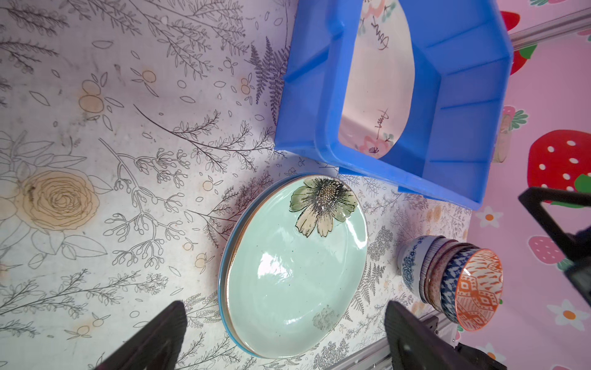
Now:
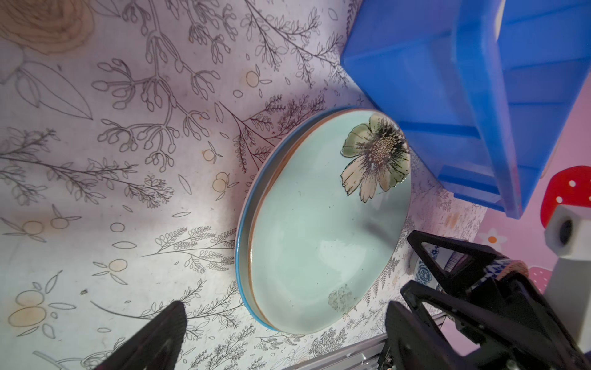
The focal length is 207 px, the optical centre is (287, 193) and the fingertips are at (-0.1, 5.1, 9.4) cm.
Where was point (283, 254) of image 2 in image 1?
[261, 298]
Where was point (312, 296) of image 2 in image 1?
[297, 323]
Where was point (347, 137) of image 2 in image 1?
[291, 199]
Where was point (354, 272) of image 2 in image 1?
[333, 293]
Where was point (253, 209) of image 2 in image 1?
[224, 277]
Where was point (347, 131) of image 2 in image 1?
[288, 196]
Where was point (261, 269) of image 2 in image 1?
[242, 317]
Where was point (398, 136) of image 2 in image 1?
[336, 183]
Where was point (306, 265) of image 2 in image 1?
[284, 300]
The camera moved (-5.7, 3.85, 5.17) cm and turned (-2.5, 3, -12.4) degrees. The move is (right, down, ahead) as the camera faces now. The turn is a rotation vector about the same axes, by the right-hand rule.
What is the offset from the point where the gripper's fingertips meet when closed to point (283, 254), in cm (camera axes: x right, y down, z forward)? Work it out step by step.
Match in image 1: (261, 298)
Lens distortion: small
Corrected for the turn = (261, 298) rotated by (2.5, -3, 12.4) degrees = (230, 279)
Shift in x = 230 - 283 = -53 px
Pixels from centre = 230 - 287 = -57 px
Depth = (focal length * move right - pixels from centre * move ahead) / shift = (207 * (-5.7) - (-57) * 5.17) / (-53) = (-1179.9 - (-294.69)) / (-53) = -885.21 / (-53) = 16.7 cm
Right of the camera ~ -0.3 cm
Down from the camera ~ 4.6 cm
Offset = (right, down, depth) - fingertips = (-0.3, 4.6, 16.7) - (-0.1, 5.1, 9.4) = (-0.2, -0.5, 7.3) cm
Is that point where the fingertips would close? no
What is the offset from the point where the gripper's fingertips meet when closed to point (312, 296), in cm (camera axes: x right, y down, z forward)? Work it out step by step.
Match in image 1: (297, 323)
Lens distortion: small
Corrected for the turn = (297, 323) rotated by (2.5, -3, 12.4) degrees = (260, 309)
Shift in x = 260 - 312 = -52 px
Pixels from centre = 260 - 287 = -27 px
Depth = (focal length * move right - pixels from centre * move ahead) / shift = (207 * (-5.7) - (-27) * 5.17) / (-52) = (-1179.9 - (-139.59)) / (-52) = -1040.31 / (-52) = 20.0 cm
Right of the camera ~ 2.5 cm
Down from the camera ~ 9.2 cm
Offset = (right, down, depth) - fingertips = (2.5, 9.2, 20.0) - (-0.1, 5.1, 9.4) = (2.6, 4.1, 10.6) cm
Is that point where the fingertips would close? no
